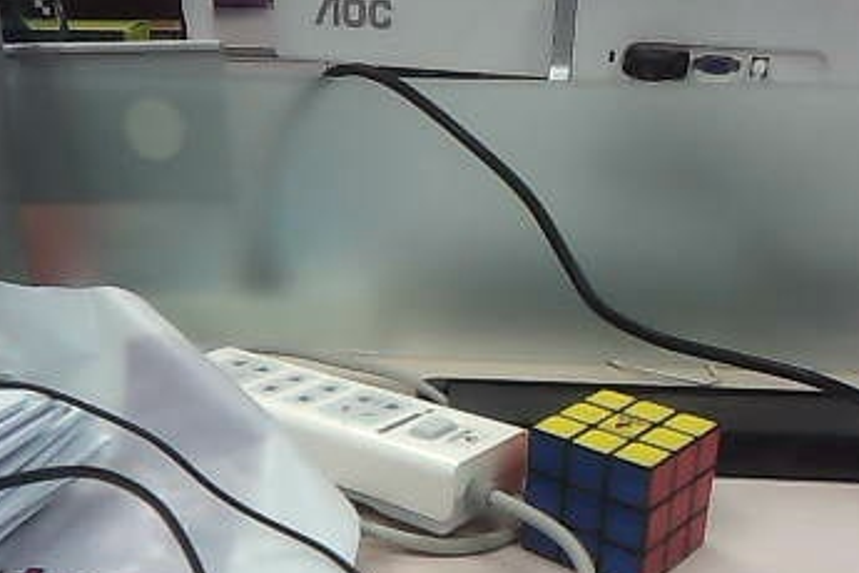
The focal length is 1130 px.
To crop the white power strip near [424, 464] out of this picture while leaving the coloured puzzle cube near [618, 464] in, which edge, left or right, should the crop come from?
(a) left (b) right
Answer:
a
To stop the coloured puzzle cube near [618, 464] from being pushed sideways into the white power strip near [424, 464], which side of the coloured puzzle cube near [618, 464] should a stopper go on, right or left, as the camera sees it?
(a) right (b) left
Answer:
b
